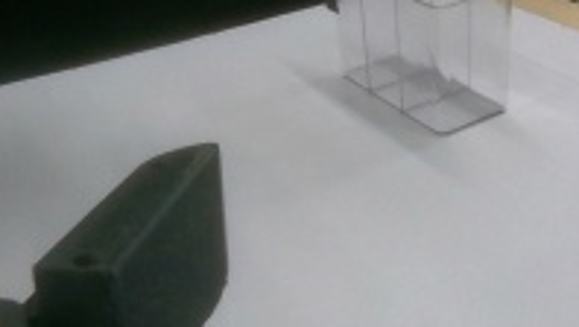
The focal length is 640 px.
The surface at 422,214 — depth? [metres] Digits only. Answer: 0.330
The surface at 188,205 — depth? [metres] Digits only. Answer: 0.090
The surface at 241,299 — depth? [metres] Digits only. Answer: 0.299
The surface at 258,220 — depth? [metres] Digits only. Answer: 0.347
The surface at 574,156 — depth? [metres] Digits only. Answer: 0.353
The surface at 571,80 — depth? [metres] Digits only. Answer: 0.433
